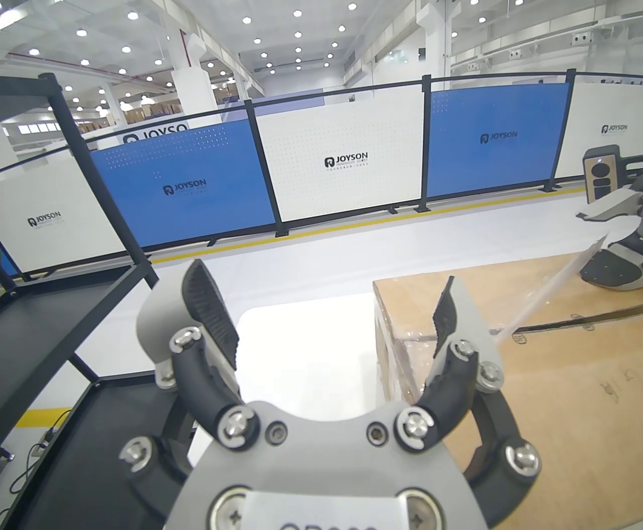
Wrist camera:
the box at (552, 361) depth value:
7 in.
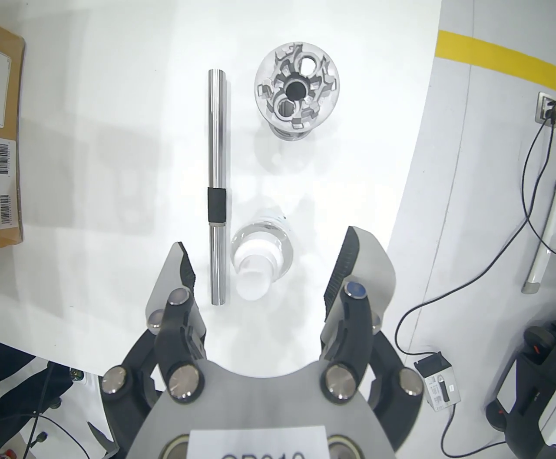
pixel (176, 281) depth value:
4 in.
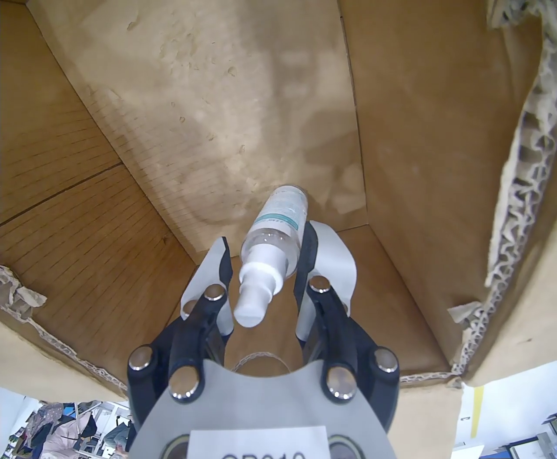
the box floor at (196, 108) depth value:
7 in.
